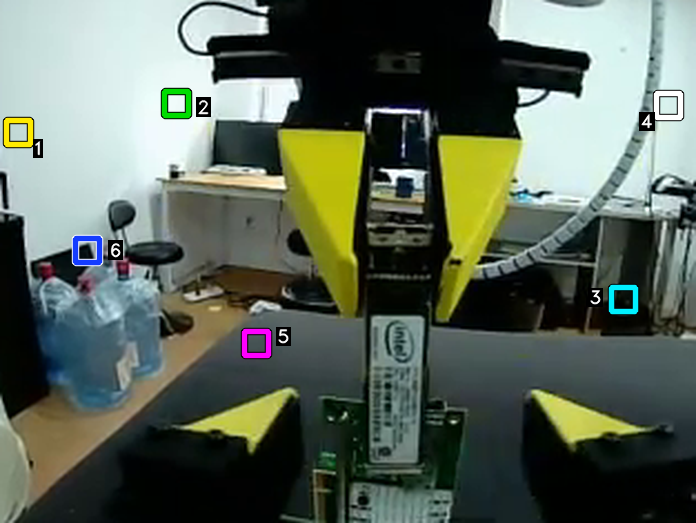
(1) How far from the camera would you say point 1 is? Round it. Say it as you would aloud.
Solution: One hundred sixty-six centimetres.
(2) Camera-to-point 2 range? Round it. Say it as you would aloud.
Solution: Two hundred seventy-four centimetres.
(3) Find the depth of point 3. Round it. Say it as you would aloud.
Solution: Two hundred forty-seven centimetres.
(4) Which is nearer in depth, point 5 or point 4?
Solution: Point 5.
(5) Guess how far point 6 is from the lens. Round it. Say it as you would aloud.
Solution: Two hundred twenty centimetres.
